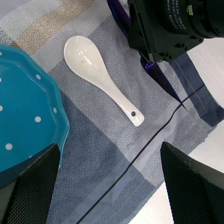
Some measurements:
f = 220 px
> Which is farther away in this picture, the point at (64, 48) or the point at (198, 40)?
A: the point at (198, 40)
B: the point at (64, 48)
B
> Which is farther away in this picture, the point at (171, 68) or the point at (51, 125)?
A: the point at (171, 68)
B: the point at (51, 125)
A
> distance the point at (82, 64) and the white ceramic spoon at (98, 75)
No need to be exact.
1 in.
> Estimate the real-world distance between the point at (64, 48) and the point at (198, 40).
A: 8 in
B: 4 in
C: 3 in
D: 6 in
D
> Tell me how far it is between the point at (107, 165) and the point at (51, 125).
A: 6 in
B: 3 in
B
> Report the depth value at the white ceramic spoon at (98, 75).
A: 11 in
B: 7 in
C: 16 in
A
